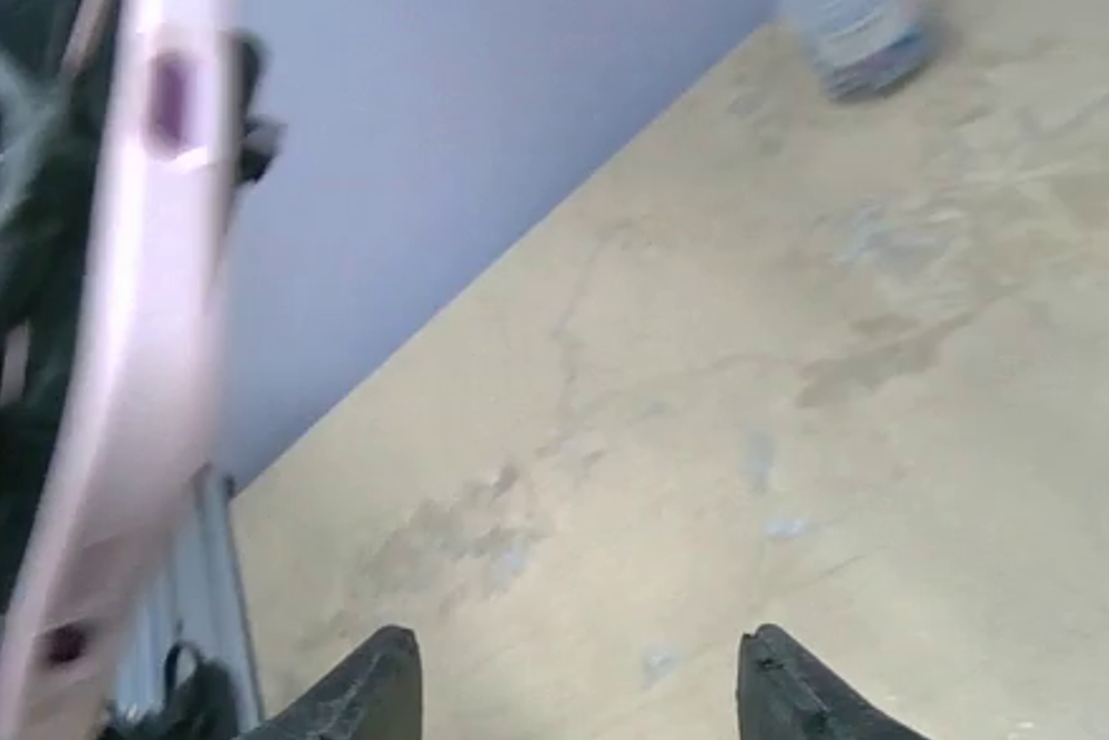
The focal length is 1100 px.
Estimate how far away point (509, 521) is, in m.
0.505
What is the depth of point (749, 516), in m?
0.420
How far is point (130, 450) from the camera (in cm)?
10.5
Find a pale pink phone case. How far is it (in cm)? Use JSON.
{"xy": [142, 402], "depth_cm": 10.5}
